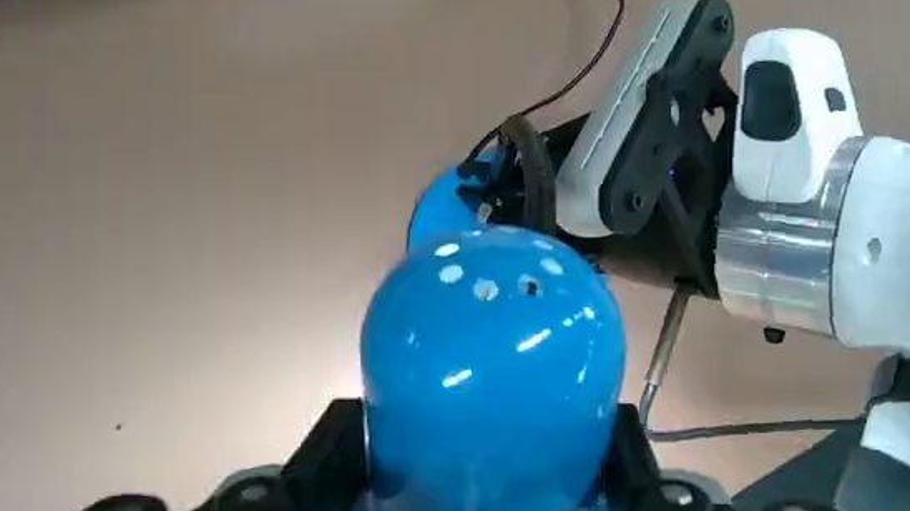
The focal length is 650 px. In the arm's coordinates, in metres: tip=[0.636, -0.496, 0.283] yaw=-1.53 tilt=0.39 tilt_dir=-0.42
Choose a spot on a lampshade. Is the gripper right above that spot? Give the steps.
Lampshade: at (489, 400)
Going straight down, the gripper lands at: (488, 428)
Gap right in the image ≈ -0.006 m
Gap up in the image ≈ 0.008 m
Image right, in the arm's axes = (cos(yaw), sin(yaw)) = (cos(-1.53), sin(-1.53)) = (0.041, -0.999)
Image up, in the arm's axes = (-sin(yaw), cos(yaw)) = (0.999, 0.041)
Move = gap right · image right + gap up · image up = -0.006 · (0.041, -0.999) + 0.008 · (0.999, 0.041) = (0.008, 0.006) m
Target = tip + move = (0.636, -0.496) + (0.008, 0.006) = (0.644, -0.490) m
Distance to move = √(0.008² + 0.006²) = 0.010 m
Lined up (within 0.02 m)? 0.010 < 0.02, so yes
